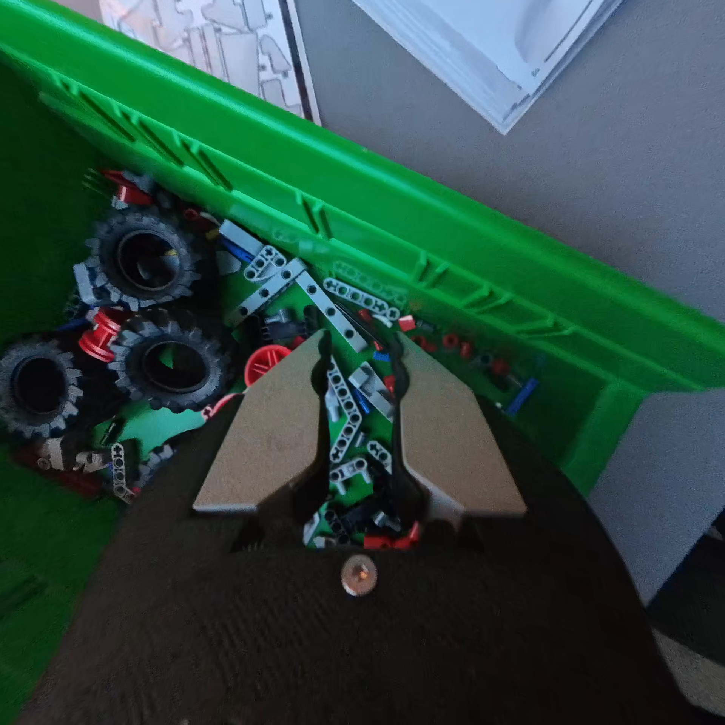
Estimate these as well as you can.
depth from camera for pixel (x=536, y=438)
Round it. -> 16 centimeters.
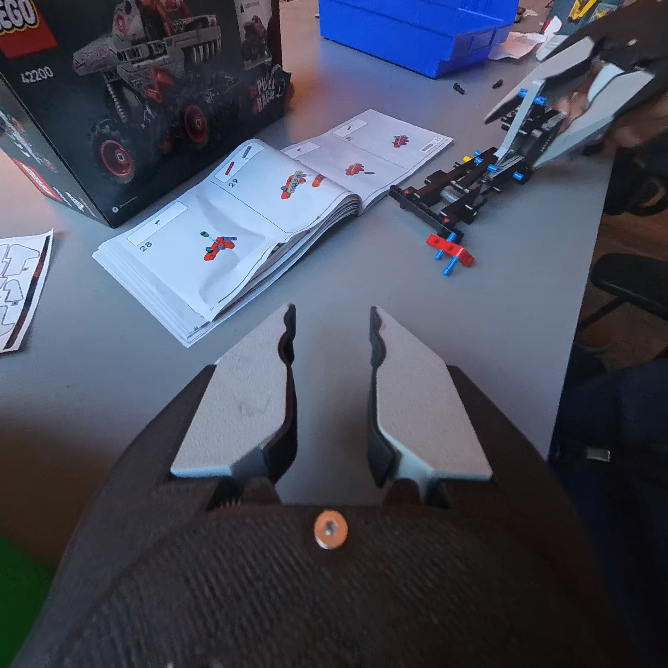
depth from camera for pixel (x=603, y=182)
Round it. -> 32 centimeters.
